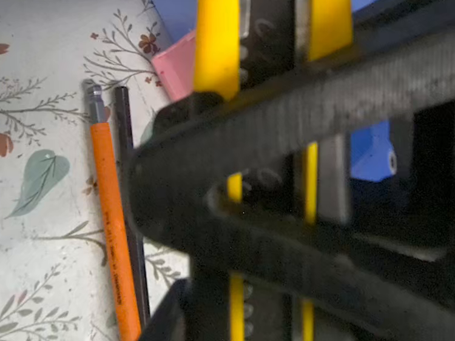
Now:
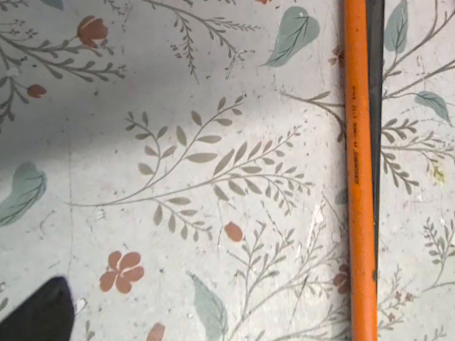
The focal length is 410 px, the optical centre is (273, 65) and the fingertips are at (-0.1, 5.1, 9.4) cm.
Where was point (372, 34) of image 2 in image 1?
[120, 158]
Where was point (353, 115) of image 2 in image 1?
[109, 239]
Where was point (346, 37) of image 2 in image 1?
[97, 166]
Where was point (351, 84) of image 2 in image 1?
[105, 210]
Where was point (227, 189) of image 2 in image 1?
out of view
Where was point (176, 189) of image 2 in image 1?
out of view
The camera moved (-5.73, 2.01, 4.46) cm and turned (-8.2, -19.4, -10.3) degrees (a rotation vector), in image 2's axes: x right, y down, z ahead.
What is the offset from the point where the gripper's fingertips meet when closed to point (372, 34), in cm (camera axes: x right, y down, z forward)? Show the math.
Match in image 1: (120, 158)
Lens distortion: small
Without the rotation = (120, 158) rotated by (8.2, 19.4, 10.3) degrees = (259, 79)
Parallax in x = 259 − 372 = -113 px
Pixels from centre = 259 − 273 = -14 px
Depth = (focal length × move right − pixels from centre × move ahead) / parallax = (410 × (-5.73) − (-14) × 4.46) / (-113) = (-2349.3 − (-62.44)) / (-113) = -2286.86 / (-113) = 20.2 cm
Right of the camera = (x − centre x) × depth / focal length = (372 − 273) × 20.2 / 410 = 4.9 cm
Down from the camera = (y − centre y) × depth / focal length = (34 − 65) × 20.2 / 410 = -1.5 cm
From the fingertips = (right, down, depth) − fingertips = (4.9, -1.5, 20.2) − (-0.1, 5.1, 9.4) = (5.0, -6.6, 10.8) cm
Between the fingers? no
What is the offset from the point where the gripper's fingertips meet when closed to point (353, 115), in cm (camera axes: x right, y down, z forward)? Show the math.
Match in image 1: (109, 239)
Lens distortion: small
Without the rotation = (109, 239) rotated by (8.2, 19.4, 10.3) degrees = (239, 146)
Parallax in x = 239 − 353 = -114 px
Pixels from centre = 239 − 273 = -34 px
Depth = (focal length × move right − pixels from centre × move ahead) / parallax = (410 × (-5.73) − (-34) × 4.46) / (-114) = (-2349.3 − (-151.64)) / (-114) = -2197.66 / (-114) = 19.3 cm
Right of the camera ≈ 3.8 cm
Down from the camera ≈ 2.2 cm
From the fingertips = (right, down, depth) − fingertips = (3.8, 2.2, 19.3) − (-0.1, 5.1, 9.4) = (3.9, -2.9, 9.9) cm
Between the fingers? no
